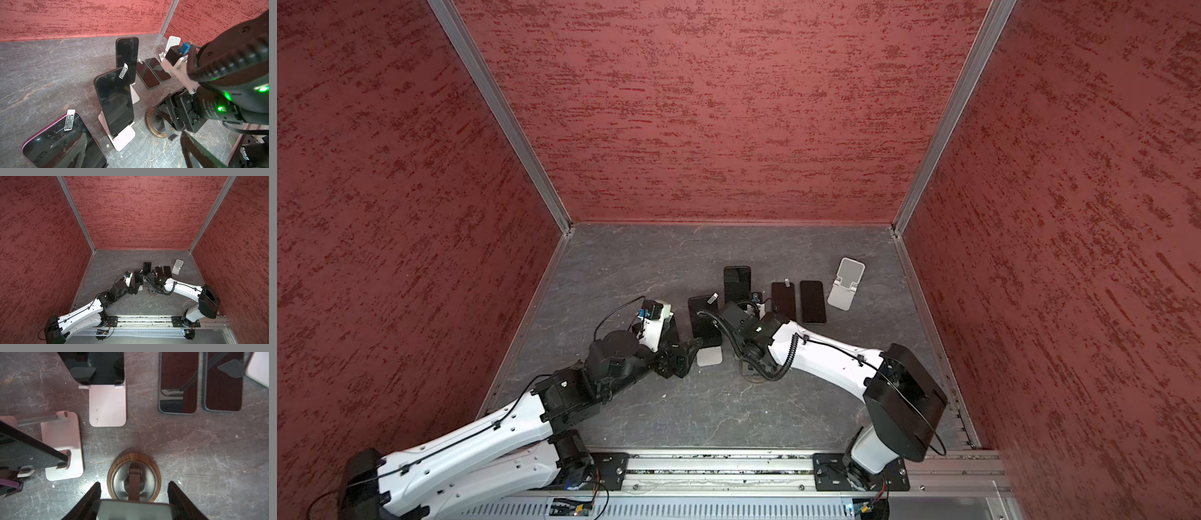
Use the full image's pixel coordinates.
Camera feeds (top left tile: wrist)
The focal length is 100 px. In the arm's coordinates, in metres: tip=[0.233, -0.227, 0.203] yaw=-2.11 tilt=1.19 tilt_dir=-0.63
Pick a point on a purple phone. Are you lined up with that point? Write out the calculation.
Purple phone: pixel (62, 145)
Going straight down, the gripper lands at: (114, 157)
Offset right in the picture ≈ -0.089 m
Offset up in the picture ≈ 0.005 m
Picture right, in the arm's axes = (cos(yaw), sin(yaw)) = (cos(-2.11), sin(-2.11)) = (-0.513, -0.858)
Picture up, in the arm's axes = (-sin(yaw), cos(yaw)) = (0.858, -0.513)
Move = offset right × picture right + offset up × picture up = -0.089 × (-0.513, -0.858) + 0.005 × (0.858, -0.513) = (0.050, 0.074) m
Goal = tip + move = (0.233, -0.227) + (0.050, 0.074) = (0.283, -0.153) m
Distance to move = √(0.050² + 0.074²) = 0.089 m
Lined up (within 0.02 m)? 0.089 ≥ 0.02, so no
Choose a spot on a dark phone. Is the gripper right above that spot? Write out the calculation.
Dark phone: pixel (114, 101)
Going straight down, the gripper lands at: (114, 157)
Offset right in the picture ≈ -0.020 m
Offset up in the picture ≈ 0.079 m
Picture right, in the arm's axes = (cos(yaw), sin(yaw)) = (cos(-2.11), sin(-2.11)) = (-0.513, -0.858)
Picture up, in the arm's axes = (-sin(yaw), cos(yaw)) = (0.858, -0.513)
Move = offset right × picture right + offset up × picture up = -0.020 × (-0.513, -0.858) + 0.079 × (0.858, -0.513) = (0.078, -0.023) m
Goal = tip + move = (0.233, -0.227) + (0.078, -0.023) = (0.311, -0.250) m
Distance to move = √(0.078² + (-0.023)²) = 0.081 m
Lined up (within 0.02 m)? 0.081 ≥ 0.02, so no
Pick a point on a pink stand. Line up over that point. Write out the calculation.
Pink stand: pixel (124, 137)
Going straight down, the gripper lands at: (114, 157)
Offset right in the picture ≈ 0.022 m
Offset up in the picture ≈ 0.041 m
Picture right, in the arm's axes = (cos(yaw), sin(yaw)) = (cos(-2.11), sin(-2.11)) = (-0.513, -0.858)
Picture up, in the arm's axes = (-sin(yaw), cos(yaw)) = (0.858, -0.513)
Move = offset right × picture right + offset up × picture up = 0.022 × (-0.513, -0.858) + 0.041 × (0.858, -0.513) = (0.024, -0.040) m
Goal = tip + move = (0.233, -0.227) + (0.024, -0.040) = (0.257, -0.267) m
Distance to move = √(0.024² + (-0.040)²) = 0.047 m
Lined up before moving (within 0.02 m)? 0.047 ≥ 0.02, so no
